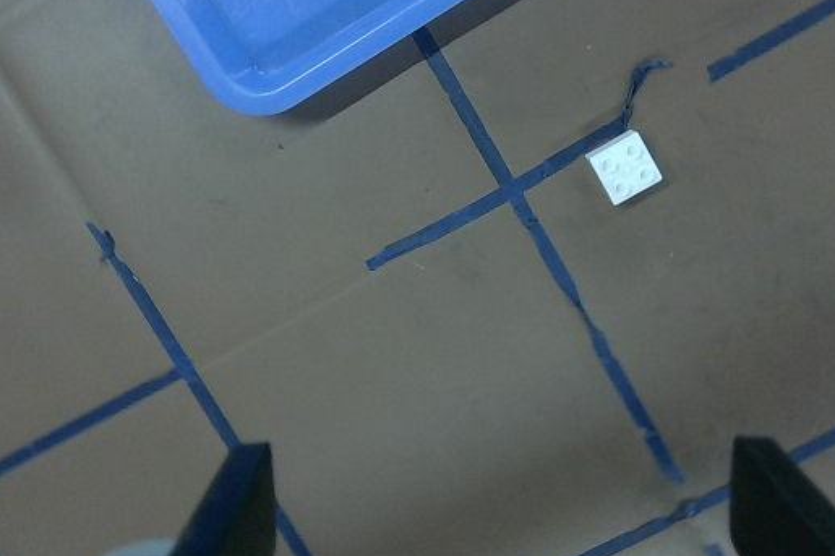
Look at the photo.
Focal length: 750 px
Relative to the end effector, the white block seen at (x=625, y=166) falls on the right.
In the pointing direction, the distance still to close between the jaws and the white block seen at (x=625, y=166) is 11.2 in.
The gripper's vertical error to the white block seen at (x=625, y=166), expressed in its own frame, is 1.5 in up.
